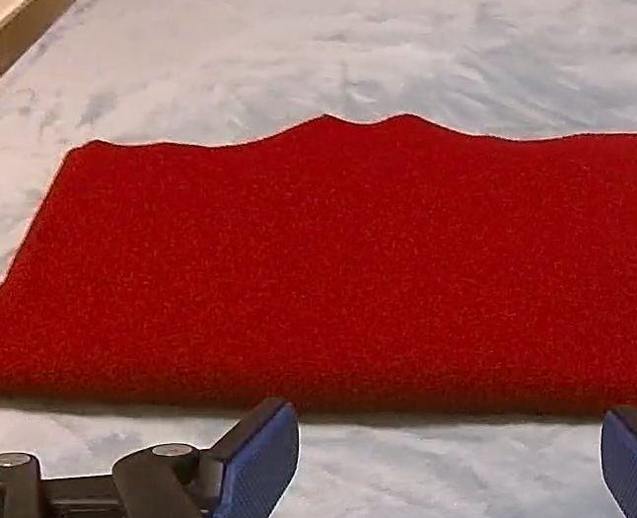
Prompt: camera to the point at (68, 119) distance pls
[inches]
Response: around 32.4 inches

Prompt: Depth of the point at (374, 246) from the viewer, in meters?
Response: around 0.503 meters

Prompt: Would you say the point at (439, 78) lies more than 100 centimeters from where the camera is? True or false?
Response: false

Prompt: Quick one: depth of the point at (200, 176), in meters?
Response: around 0.605 meters

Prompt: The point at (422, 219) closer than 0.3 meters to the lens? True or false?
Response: false

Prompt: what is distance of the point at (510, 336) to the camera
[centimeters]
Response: around 41.3 centimeters

